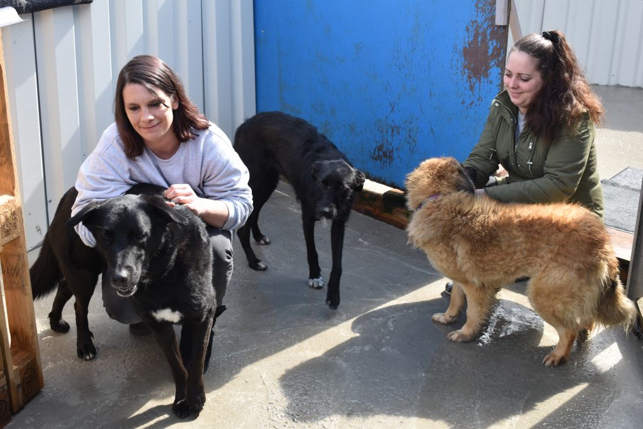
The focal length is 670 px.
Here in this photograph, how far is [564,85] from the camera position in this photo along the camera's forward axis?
345cm

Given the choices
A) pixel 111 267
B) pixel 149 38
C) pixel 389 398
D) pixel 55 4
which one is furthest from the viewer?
pixel 149 38

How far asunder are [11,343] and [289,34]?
3.51 m

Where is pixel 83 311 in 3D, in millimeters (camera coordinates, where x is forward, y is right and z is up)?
(3160, -1130, -458)

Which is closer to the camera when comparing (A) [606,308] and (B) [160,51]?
(A) [606,308]

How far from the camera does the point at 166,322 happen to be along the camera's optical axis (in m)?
2.74

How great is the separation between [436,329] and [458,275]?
1.28ft

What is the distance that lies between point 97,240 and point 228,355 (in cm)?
107

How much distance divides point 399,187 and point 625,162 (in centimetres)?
213

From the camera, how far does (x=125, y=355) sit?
3.29 meters

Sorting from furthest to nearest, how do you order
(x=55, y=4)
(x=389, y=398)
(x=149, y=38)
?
(x=149, y=38) → (x=55, y=4) → (x=389, y=398)

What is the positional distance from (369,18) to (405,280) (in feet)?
6.82

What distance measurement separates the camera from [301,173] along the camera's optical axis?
428cm

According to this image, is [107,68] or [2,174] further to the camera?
[107,68]

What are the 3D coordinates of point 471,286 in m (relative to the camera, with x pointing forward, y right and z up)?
(3.39, 0.76, -0.36)

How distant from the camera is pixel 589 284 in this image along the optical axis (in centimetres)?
309

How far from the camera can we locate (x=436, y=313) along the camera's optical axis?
379 centimetres

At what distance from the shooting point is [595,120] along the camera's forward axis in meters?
3.54

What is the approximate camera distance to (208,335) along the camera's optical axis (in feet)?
9.30

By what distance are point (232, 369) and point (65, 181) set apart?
1.97 meters

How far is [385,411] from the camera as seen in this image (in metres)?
2.91

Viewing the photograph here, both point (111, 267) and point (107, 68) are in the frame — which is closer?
point (111, 267)

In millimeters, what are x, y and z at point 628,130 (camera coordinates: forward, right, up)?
(6430, 2959, 806)
